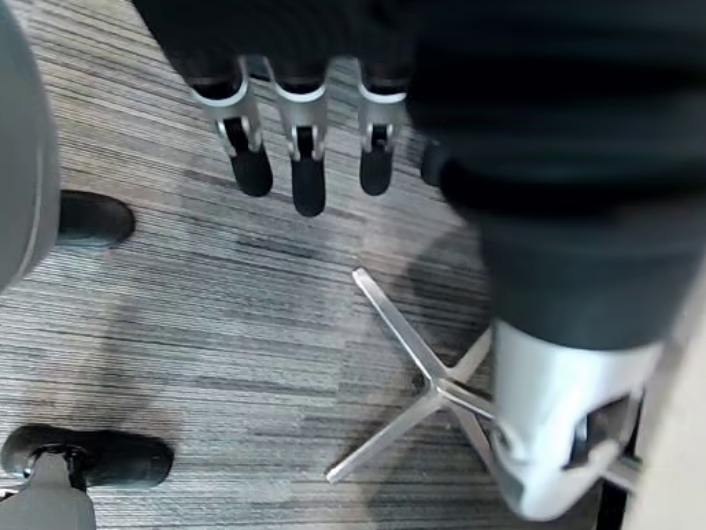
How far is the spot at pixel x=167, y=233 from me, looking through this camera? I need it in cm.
about 54.7 cm

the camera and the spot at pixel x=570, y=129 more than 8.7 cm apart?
no

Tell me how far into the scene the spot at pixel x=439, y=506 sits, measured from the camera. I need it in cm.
about 71.0 cm

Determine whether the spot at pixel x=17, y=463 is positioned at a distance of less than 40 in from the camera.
yes

